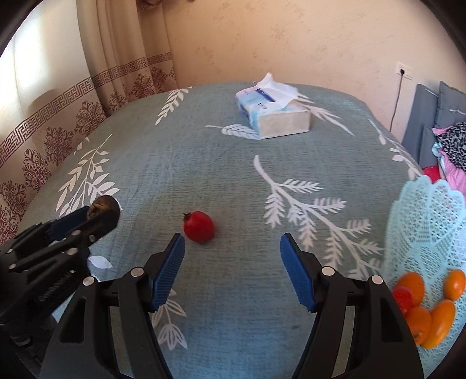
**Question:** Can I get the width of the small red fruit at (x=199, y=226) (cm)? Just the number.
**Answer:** 2.9

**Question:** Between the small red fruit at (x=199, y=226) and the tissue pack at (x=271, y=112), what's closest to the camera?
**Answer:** small red fruit

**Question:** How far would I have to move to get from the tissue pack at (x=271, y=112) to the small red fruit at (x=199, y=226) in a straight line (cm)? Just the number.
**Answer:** 18.8

